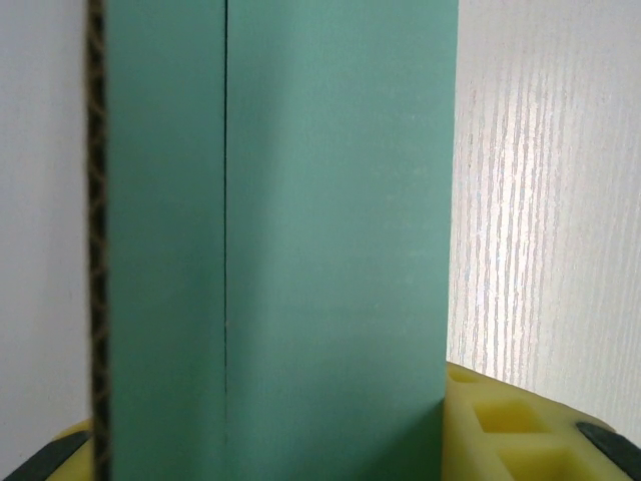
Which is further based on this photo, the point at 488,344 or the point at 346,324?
the point at 488,344

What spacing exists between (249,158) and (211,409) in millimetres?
41

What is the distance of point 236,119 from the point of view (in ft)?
0.214

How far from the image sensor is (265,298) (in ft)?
0.218

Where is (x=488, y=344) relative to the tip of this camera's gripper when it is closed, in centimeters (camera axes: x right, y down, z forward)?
(7.4, 1.1, 8.0)

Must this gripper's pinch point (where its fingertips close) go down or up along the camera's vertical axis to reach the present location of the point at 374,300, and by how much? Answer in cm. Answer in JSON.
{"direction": "up", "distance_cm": 2.4}

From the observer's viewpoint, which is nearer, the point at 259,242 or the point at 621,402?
the point at 259,242

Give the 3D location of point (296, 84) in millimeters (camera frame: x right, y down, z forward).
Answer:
(-3, -26, 66)

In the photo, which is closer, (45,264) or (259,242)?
(259,242)

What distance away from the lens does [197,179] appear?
0.202 ft

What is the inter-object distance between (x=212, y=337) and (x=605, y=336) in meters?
0.183

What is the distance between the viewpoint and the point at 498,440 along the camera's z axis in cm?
5.9

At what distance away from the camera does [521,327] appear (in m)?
0.173

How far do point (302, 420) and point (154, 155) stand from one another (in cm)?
4.9

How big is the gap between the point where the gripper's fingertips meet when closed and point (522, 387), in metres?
0.123

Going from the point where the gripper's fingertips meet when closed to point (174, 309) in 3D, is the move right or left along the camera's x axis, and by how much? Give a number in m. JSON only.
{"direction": "left", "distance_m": 0.024}

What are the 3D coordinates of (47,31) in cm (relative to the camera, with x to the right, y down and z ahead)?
(-12.0, -9.3, 17.3)

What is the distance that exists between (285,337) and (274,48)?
1.91 inches

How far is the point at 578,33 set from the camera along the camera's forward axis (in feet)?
0.569

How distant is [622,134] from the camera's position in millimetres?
173

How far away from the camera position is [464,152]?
0.565 feet

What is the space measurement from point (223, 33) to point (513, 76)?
154mm

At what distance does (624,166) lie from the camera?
0.173 m

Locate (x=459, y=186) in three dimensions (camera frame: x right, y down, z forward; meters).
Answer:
(0.062, -0.024, 0.172)
